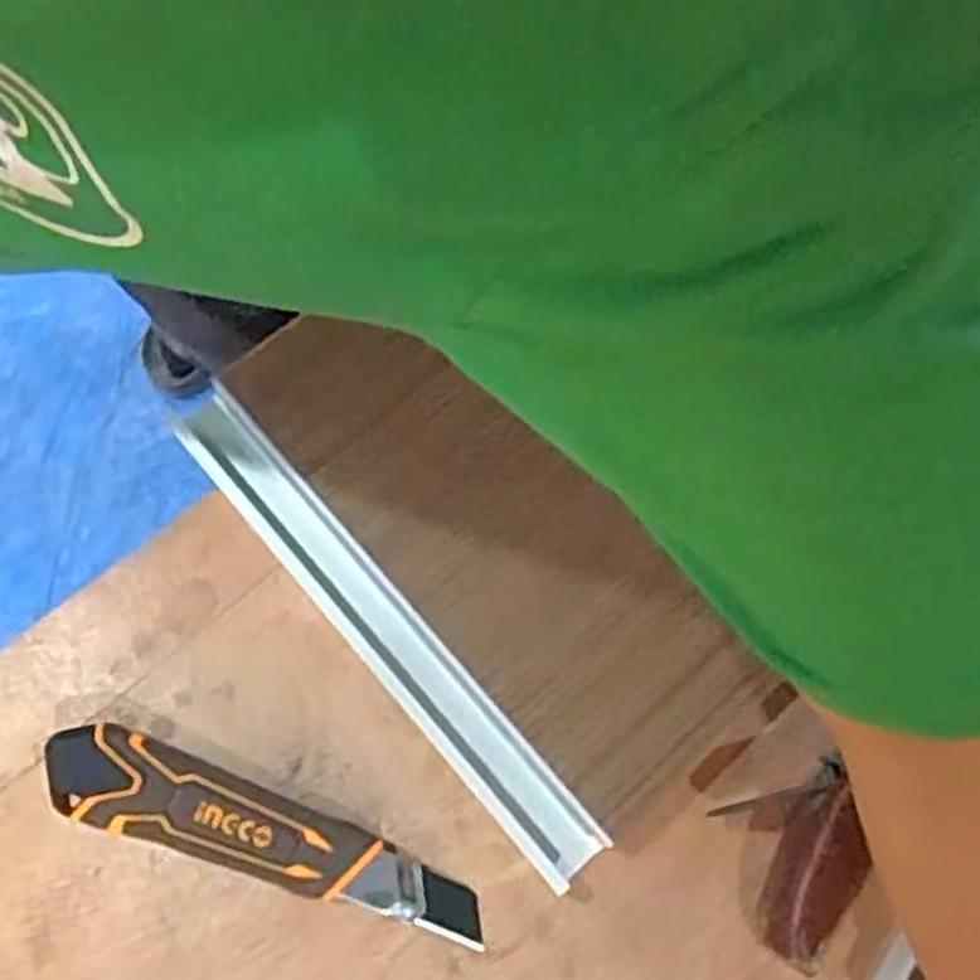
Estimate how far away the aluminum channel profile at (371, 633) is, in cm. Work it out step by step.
Edge pixels: (194, 401), (584, 868)
Real size parallel to the image plane ≈ 31.8 cm
Size in the image = √((584 − 194)² + (868 − 401)²) = 608 px
Focal length ≈ 990 px
Distance from the camera = focal length × real size ÷ size in the image = 990 × 31.8 ÷ 608 = 51.8 cm
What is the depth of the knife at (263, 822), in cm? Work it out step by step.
Edge pixels: (44, 756), (476, 900)
Real size parallel to the image plane ≈ 22.3 cm
Size in the image = √((476 − 44)² + (900 − 756)²) = 455 px
Distance from the camera = focal length × real size ÷ size in the image = 990 × 22.3 ÷ 455 = 48.5 cm
